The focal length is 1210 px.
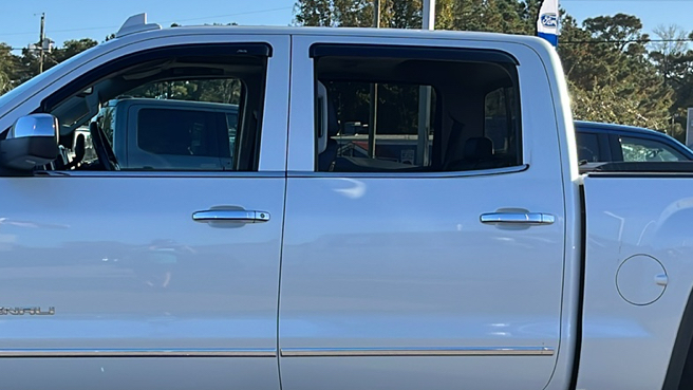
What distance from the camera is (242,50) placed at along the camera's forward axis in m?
4.98

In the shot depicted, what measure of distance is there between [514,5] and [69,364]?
240ft

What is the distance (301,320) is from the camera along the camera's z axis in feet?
15.4

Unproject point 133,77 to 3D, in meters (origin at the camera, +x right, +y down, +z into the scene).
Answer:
(-0.87, -0.48, 4.98)

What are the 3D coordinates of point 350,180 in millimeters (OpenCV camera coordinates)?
(13, -58, 4777)

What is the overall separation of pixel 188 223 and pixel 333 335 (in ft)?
2.32

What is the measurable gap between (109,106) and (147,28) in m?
0.36

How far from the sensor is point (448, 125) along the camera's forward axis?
5322mm

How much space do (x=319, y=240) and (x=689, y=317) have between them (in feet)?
4.93

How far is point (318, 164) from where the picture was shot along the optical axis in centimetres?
488

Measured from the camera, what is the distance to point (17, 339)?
4.60 meters

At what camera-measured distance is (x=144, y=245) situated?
462cm

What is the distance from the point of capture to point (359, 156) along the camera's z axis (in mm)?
5055

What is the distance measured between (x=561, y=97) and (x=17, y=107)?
7.20ft

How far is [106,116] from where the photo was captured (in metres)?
5.09

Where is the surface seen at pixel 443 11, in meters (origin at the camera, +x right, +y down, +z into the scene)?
(2.98, -5.69, 37.97)

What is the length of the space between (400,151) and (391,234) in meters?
0.58

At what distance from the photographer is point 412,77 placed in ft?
17.4
